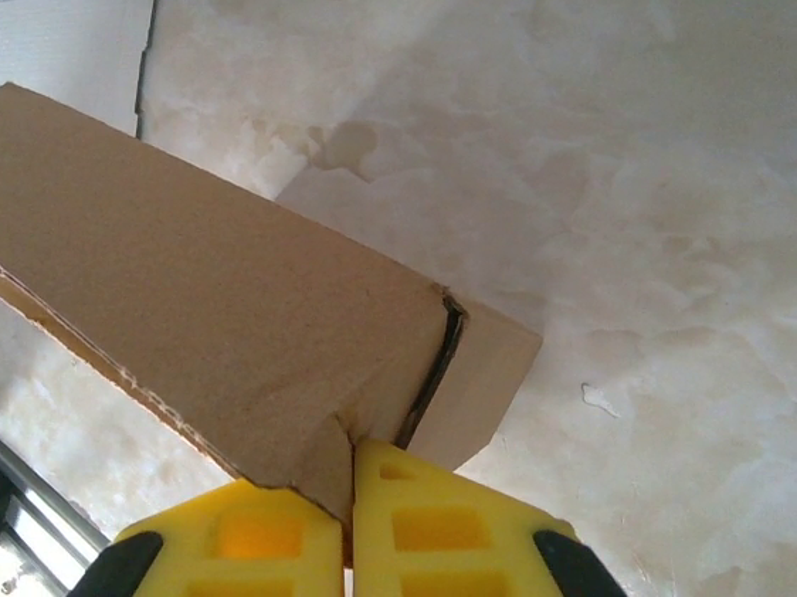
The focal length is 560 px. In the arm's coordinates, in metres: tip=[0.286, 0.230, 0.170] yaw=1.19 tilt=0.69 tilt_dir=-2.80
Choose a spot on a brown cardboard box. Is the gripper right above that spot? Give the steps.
Brown cardboard box: at (268, 335)
Where the gripper would land: (524, 364)
Offset right in the image ~ -0.007 m
Offset up in the image ~ 0.024 m
Image right, in the arm's axes = (cos(yaw), sin(yaw)) = (cos(1.19), sin(1.19)) = (0.372, 0.928)
Image up, in the arm's axes = (-sin(yaw), cos(yaw)) = (-0.928, 0.372)
Move = offset right * image right + offset up * image up = -0.007 * (0.372, 0.928) + 0.024 * (-0.928, 0.372) = (-0.025, 0.002) m
Goal = tip + move = (0.286, 0.230) + (-0.025, 0.002) = (0.261, 0.232) m
Length of the move = sqrt((-0.025)**2 + 0.002**2) = 0.025 m
Lined up (within 0.02 m)? 0.025 >= 0.02, so no
